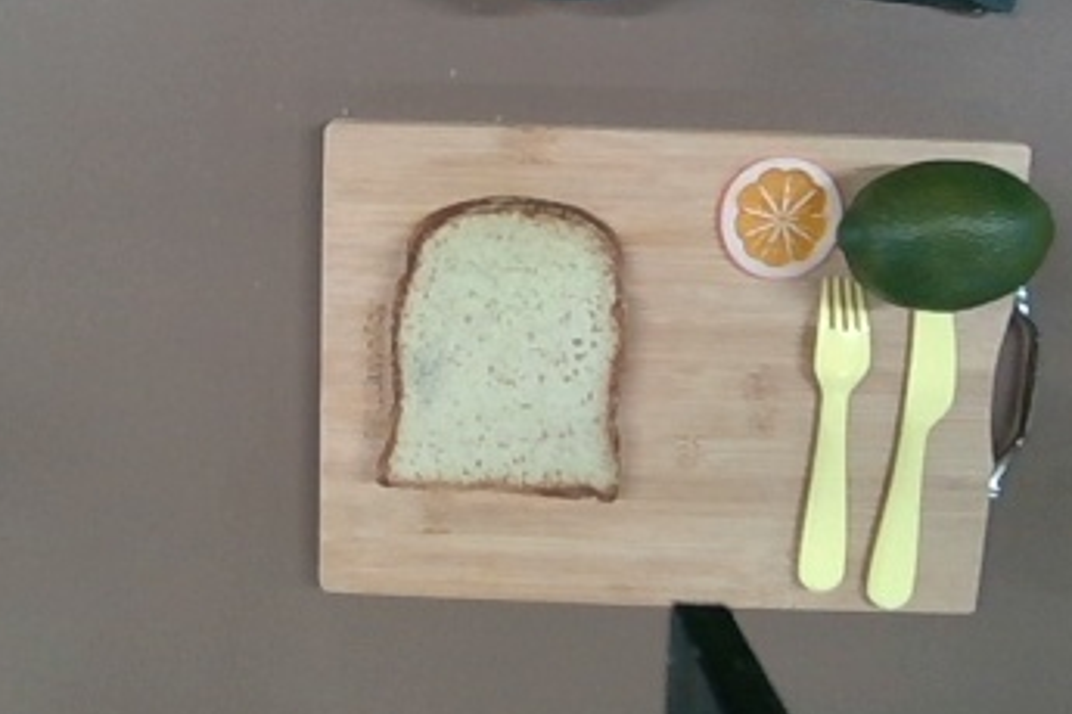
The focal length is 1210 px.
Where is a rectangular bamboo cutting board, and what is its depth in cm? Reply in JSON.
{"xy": [719, 398], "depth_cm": 58.4}
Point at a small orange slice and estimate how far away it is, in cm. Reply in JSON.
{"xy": [781, 206], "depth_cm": 56.2}
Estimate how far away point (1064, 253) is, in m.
0.58
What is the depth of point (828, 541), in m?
0.59
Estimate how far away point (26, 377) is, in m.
0.61
